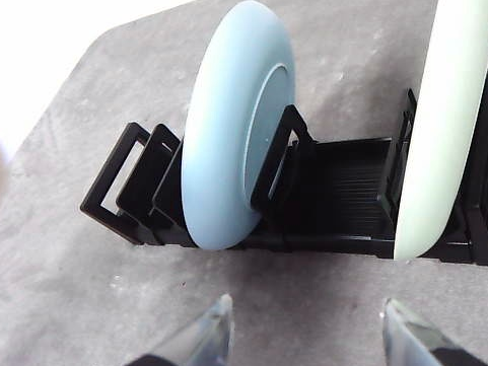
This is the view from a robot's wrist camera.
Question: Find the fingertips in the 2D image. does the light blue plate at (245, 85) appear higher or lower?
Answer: higher

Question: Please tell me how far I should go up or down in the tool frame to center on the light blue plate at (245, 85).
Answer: 48 millimeters up

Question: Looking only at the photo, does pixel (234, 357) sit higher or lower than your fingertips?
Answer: lower

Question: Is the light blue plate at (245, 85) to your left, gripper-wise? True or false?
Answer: true

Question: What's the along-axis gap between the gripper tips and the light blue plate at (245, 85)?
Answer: 197 millimeters

